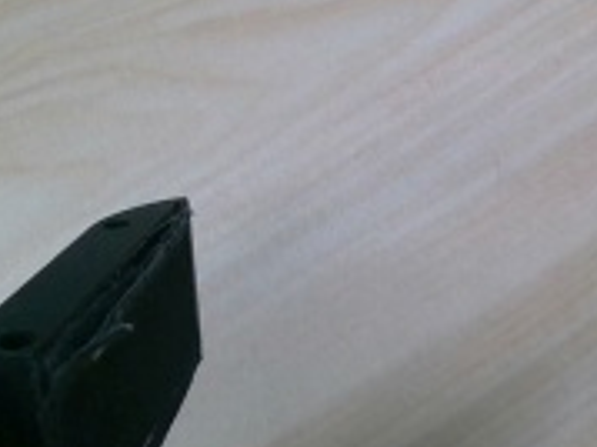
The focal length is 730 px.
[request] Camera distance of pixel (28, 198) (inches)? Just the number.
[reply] 6.4
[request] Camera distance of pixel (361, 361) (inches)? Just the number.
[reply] 5.6
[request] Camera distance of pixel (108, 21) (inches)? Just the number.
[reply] 7.1
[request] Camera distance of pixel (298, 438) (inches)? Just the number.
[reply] 5.4
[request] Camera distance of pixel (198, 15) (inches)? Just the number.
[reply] 7.1
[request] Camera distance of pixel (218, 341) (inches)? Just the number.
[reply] 5.8
